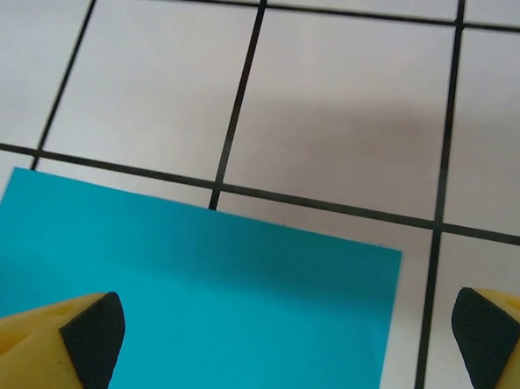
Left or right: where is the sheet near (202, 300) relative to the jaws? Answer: left
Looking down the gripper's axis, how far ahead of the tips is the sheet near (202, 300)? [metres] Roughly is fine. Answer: 0.05
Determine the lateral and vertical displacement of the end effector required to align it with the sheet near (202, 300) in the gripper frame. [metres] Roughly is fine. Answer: 0.04 left / 0.04 down
